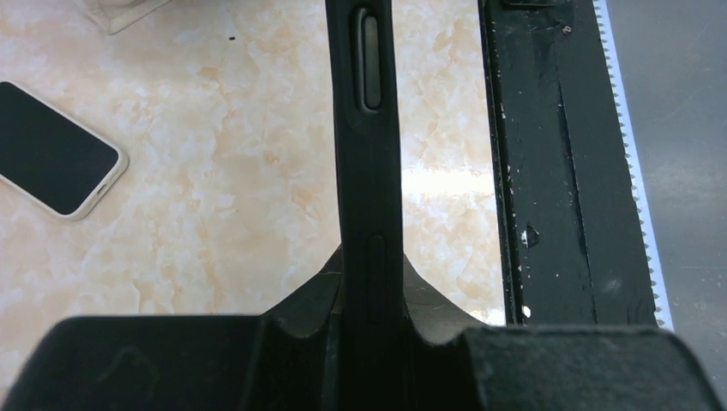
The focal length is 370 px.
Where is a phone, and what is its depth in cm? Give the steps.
Location: (62, 164)
Edge pixels: (21, 191), (68, 117)
Span in the image = sqrt((68 - 21)^2 + (191 - 117)^2) = 88 px
Physical span: about 7.5 cm
Distance from the camera = focal length * physical span / span in the image = 370 * 7.5 / 88 = 31.5 cm
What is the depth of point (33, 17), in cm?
37.5
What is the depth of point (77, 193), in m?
0.315
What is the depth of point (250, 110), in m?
0.356
